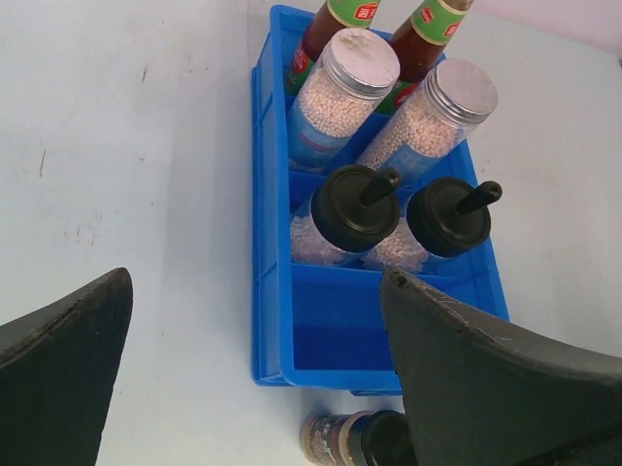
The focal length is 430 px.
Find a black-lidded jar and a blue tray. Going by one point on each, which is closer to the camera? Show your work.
Black-lidded jar: pixel (344, 220), depth ≈ 30.1 cm
Blue tray: pixel (321, 348), depth ≈ 37.4 cm
Comparison: 30.1 < 37.4
Closer to the camera: black-lidded jar
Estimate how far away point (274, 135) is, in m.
0.369
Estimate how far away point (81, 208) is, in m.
0.365
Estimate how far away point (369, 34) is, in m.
0.325
